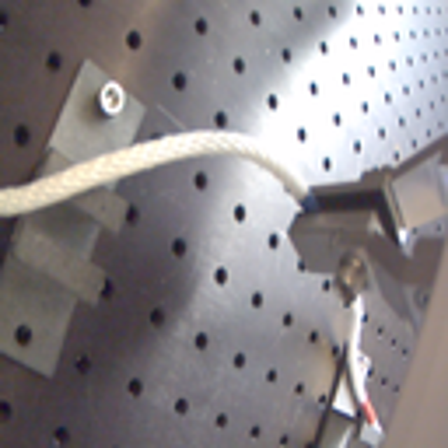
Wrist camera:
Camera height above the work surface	14 cm
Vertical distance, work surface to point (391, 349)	0 cm
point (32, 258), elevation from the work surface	3 cm
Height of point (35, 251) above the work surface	3 cm
